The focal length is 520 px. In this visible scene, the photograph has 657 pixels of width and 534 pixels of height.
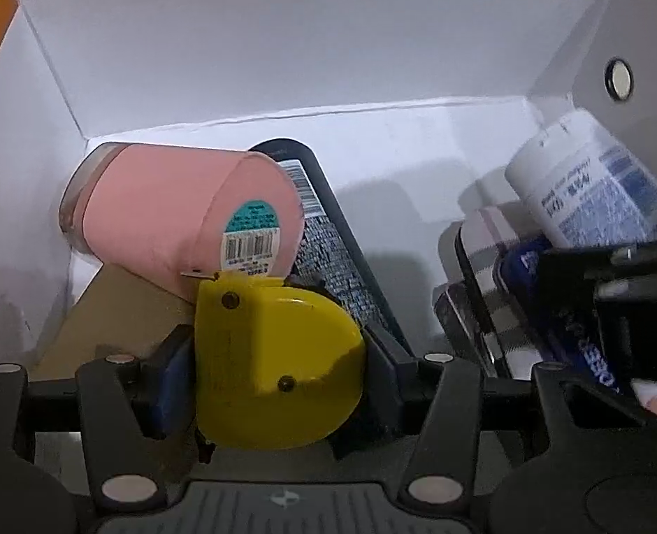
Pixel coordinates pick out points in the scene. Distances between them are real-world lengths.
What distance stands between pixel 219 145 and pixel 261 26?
6.8 cm

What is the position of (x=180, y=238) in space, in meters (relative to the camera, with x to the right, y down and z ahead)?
(-0.049, -0.009, 0.170)

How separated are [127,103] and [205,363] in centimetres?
16.3

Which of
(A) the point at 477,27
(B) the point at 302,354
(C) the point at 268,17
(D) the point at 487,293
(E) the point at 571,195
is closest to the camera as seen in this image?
(B) the point at 302,354

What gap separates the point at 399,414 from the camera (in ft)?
0.354

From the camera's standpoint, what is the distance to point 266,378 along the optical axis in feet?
0.426

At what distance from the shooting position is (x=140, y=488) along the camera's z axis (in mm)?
62

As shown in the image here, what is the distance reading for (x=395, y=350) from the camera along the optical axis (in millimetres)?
126

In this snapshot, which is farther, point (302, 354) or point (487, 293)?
point (487, 293)

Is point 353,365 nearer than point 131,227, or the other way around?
point 353,365

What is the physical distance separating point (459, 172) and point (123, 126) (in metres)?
0.174

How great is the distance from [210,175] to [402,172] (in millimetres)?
113

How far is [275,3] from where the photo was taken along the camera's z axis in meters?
0.199

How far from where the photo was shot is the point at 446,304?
0.674ft

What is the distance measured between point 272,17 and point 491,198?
0.136 metres

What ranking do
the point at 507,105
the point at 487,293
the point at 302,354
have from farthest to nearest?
the point at 507,105 > the point at 487,293 > the point at 302,354

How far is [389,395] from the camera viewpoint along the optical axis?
4.49 inches

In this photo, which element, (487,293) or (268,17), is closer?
(487,293)

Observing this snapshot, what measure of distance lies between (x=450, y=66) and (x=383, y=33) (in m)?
0.046

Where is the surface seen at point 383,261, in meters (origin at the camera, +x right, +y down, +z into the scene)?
(0.024, -0.002, 0.232)

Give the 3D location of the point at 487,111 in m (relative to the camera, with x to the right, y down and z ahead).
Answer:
(0.091, -0.085, 0.275)

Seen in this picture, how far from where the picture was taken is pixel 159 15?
19.2 centimetres

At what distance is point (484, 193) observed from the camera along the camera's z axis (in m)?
0.251
